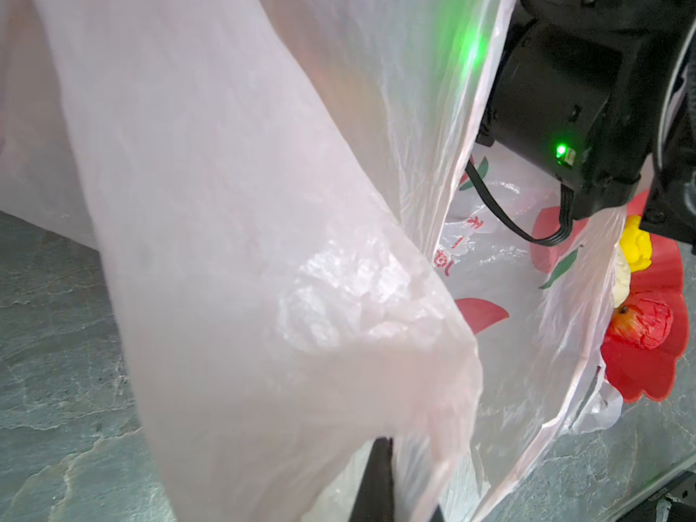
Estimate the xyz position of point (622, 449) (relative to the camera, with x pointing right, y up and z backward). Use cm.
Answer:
(33.7, -21.6, -40.4)

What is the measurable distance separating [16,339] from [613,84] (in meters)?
0.292

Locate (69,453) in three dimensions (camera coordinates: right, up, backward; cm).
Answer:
(-14.3, -9.4, -21.3)

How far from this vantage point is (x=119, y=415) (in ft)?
0.732

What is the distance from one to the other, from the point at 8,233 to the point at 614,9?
28.6 cm

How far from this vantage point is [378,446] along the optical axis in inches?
3.43

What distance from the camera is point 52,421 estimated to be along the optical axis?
212mm

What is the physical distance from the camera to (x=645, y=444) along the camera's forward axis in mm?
425

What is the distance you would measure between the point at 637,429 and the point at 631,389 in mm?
95

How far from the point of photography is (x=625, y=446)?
40.6cm

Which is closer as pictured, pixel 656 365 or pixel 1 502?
pixel 1 502

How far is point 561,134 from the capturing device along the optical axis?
124mm

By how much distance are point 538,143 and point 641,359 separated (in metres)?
0.393

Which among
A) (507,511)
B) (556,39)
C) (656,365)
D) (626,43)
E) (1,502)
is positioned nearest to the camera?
(626,43)

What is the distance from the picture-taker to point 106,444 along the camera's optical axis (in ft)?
0.720

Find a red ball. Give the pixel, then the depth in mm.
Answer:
(643, 323), 358 mm

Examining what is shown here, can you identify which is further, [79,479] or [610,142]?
[79,479]

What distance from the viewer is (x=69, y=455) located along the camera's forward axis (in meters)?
0.213
